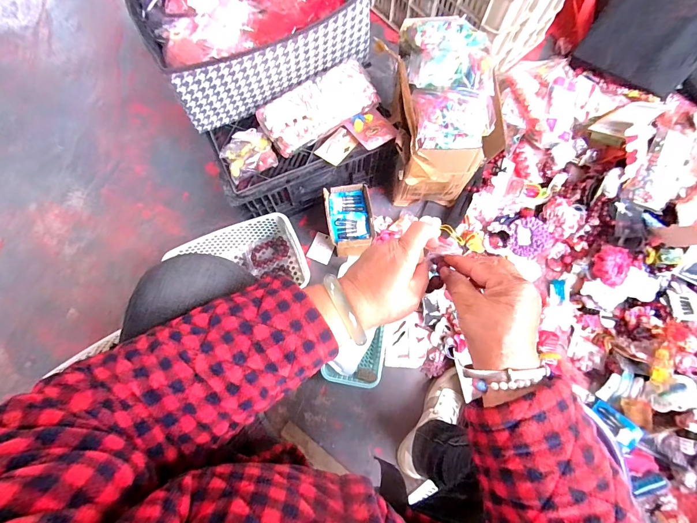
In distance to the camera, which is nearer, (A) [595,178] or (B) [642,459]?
(B) [642,459]

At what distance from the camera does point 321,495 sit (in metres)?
0.23

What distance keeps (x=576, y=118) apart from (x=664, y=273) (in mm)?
442

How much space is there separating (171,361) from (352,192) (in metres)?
0.58

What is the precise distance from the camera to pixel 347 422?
721 millimetres

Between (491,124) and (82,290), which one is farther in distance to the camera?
(82,290)

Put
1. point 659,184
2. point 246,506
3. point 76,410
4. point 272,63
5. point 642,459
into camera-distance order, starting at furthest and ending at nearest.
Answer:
point 659,184
point 642,459
point 272,63
point 76,410
point 246,506

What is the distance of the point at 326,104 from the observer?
62.1cm

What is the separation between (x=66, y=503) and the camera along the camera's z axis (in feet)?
0.54

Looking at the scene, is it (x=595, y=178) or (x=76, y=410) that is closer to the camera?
(x=76, y=410)

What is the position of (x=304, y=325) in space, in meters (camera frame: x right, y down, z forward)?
(-0.037, 0.054, 0.274)

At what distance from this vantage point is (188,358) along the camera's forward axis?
0.25m

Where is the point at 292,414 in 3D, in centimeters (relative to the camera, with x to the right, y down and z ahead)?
(-12.4, 34.2, 72.4)

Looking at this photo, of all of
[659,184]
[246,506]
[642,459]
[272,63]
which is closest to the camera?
[246,506]

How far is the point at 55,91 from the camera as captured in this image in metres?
0.93

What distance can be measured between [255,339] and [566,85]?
0.99m

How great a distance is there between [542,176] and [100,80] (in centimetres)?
127.9

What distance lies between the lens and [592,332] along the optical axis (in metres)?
0.76

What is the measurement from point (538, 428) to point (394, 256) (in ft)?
0.54

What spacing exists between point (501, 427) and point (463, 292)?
0.354 ft

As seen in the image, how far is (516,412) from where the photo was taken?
0.759ft

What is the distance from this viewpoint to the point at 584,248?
78.9 cm

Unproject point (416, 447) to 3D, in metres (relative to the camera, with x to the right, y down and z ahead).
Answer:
(0.131, 0.356, 0.621)
